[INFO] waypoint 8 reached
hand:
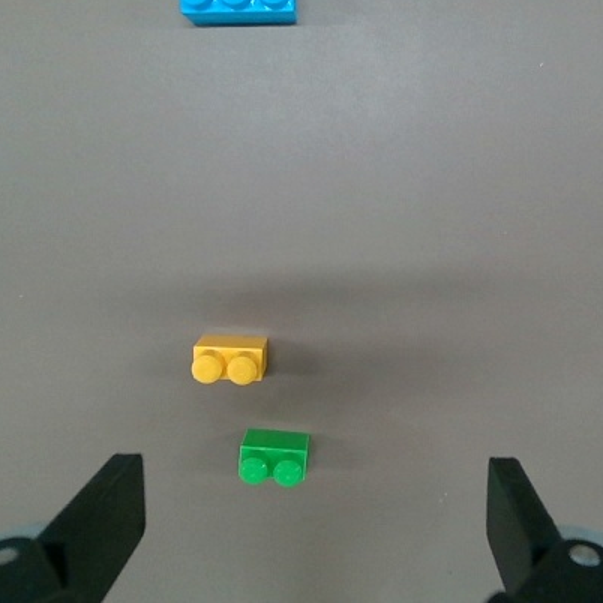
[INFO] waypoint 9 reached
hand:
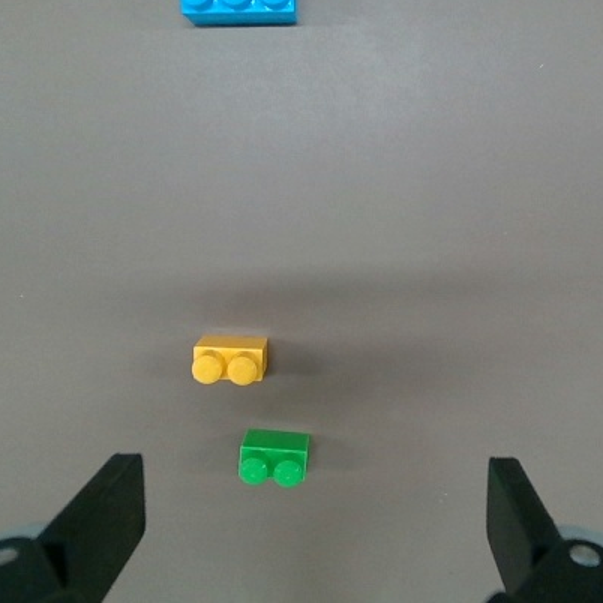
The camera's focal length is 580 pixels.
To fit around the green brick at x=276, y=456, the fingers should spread 6.4 cm.
